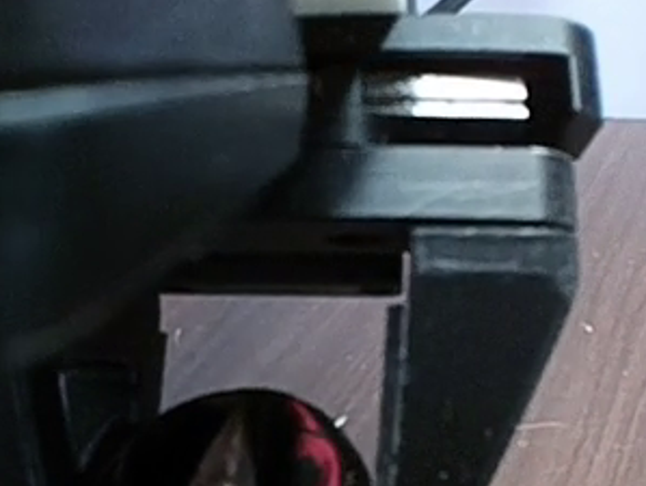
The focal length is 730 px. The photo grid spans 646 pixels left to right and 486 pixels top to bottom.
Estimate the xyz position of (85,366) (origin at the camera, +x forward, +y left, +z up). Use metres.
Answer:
(0.113, 0.039, -0.020)

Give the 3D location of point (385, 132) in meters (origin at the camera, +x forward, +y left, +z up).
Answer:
(0.091, -0.008, 0.014)

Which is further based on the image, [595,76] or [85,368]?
[85,368]

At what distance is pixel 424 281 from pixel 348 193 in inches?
0.51

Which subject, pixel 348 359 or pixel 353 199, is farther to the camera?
pixel 348 359

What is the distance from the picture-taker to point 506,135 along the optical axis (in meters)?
0.09

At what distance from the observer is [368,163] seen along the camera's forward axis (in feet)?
0.28

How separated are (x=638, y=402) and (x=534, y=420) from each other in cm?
3.2

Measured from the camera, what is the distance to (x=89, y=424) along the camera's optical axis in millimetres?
111

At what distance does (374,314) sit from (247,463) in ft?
0.60

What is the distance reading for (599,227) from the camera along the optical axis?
0.31m

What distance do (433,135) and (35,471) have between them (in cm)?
7.0

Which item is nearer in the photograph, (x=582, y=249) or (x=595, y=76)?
(x=595, y=76)

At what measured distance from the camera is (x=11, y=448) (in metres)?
0.09

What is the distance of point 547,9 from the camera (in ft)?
1.75

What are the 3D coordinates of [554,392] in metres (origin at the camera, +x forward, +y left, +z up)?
(0.206, -0.069, -0.042)

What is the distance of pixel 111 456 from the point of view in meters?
0.10

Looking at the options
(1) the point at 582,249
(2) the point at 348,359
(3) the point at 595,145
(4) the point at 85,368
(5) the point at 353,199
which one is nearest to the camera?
(5) the point at 353,199

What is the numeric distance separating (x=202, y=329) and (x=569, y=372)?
0.14 meters

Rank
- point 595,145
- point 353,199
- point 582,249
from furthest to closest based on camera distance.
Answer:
point 595,145
point 582,249
point 353,199

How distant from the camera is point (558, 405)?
0.654 ft

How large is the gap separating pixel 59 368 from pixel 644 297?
217 mm

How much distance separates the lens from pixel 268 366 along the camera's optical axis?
0.808 feet
